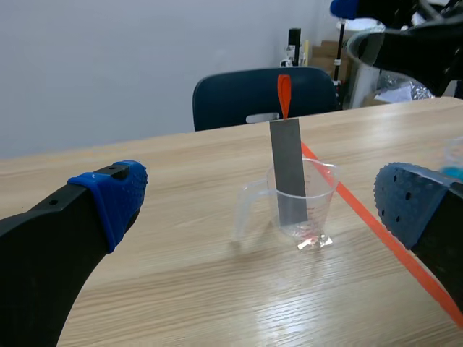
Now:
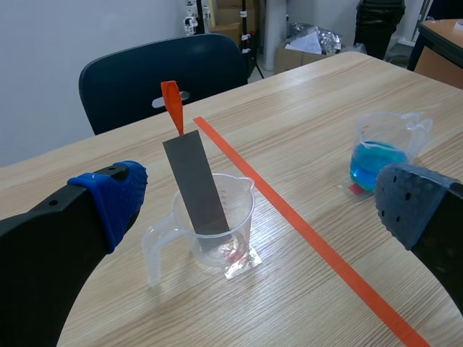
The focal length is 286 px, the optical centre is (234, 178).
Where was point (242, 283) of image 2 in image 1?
[312, 256]
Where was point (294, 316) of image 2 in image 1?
[358, 291]
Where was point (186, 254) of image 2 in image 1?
[265, 225]
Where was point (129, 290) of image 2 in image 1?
[215, 240]
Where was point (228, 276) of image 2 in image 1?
[300, 248]
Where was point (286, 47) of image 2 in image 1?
[376, 97]
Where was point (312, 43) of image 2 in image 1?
[404, 97]
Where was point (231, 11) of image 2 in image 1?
[324, 60]
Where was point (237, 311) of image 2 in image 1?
[305, 275]
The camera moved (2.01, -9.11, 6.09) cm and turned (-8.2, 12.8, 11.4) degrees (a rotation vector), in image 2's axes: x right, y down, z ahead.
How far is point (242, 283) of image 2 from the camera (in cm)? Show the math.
Match in image 1: (312, 256)
Lens distortion: small
Without the rotation = (312, 256) rotated by (8.2, -12.8, -11.4) degrees = (254, 202)
Parallax in y = 202 - 283 = -81 px
Pixels from centre = 202 - 178 = 24 px
Depth = (focal length * move down - pixels from centre * move ahead) / parallax = (286 * (-9.11) - 24 * 6.09) / (-81) = (-2605.46 - 146.16) / (-81) = -2751.62 / (-81) = 34.0 cm
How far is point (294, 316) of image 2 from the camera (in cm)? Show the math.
Match in image 1: (358, 291)
Lens distortion: small
Without the rotation = (358, 291) rotated by (8.2, -12.8, -11.4) degrees = (298, 222)
Parallax in y = 222 - 316 = -94 px
Pixels from centre = 222 - 178 = 44 px
Depth = (focal length * move down - pixels from centre * move ahead) / parallax = (286 * (-9.11) - 44 * 6.09) / (-94) = (-2605.46 - 267.96) / (-94) = -2873.42 / (-94) = 30.6 cm
